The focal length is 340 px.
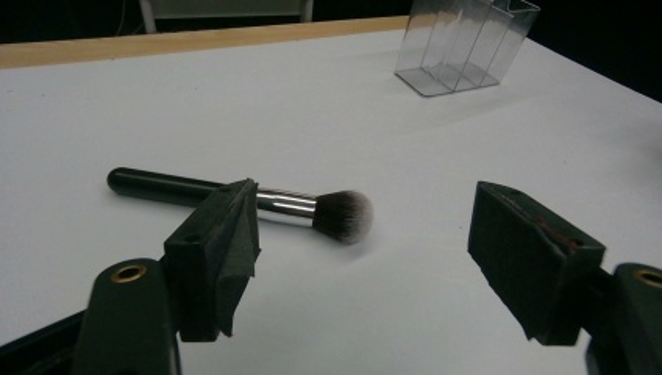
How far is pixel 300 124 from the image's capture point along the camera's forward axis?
0.295 metres

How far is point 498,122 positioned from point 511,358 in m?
0.245

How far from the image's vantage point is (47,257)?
0.178 m

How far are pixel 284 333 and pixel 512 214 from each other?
0.128 m

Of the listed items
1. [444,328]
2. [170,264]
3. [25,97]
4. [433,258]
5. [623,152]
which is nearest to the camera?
[170,264]

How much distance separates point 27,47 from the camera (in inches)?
13.89

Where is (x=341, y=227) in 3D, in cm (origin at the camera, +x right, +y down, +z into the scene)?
(0.6, 2.4, 20.3)

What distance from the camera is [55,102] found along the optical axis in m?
0.266

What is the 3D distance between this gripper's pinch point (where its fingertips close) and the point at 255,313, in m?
0.096

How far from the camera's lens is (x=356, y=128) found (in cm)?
30.3

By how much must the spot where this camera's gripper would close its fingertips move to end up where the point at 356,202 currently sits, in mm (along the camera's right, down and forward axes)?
(6, 1, 95)

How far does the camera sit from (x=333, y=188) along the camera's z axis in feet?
0.806

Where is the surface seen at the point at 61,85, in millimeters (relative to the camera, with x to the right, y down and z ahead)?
(-228, -87, 284)

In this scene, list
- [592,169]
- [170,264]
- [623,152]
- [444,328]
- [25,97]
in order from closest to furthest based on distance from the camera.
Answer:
[170,264]
[444,328]
[25,97]
[592,169]
[623,152]

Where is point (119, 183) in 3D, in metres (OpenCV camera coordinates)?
(-0.130, -0.003, 0.207)

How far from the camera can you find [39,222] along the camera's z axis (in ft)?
0.626

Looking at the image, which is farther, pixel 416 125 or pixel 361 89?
pixel 361 89

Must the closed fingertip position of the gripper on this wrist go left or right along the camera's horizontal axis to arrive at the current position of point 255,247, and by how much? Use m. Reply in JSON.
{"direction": "left", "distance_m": 0.032}

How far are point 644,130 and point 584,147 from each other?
0.113 metres

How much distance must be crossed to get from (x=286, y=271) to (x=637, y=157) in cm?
37.5

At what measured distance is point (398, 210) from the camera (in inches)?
9.46

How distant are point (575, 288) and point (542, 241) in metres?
0.011

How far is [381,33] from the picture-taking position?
0.476m

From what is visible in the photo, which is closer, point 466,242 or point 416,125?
point 466,242

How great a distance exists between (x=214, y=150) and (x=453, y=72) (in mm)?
253

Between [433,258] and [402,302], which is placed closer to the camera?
[402,302]

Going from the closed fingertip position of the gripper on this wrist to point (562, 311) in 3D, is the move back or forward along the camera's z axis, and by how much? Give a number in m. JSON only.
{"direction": "back", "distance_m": 0.044}
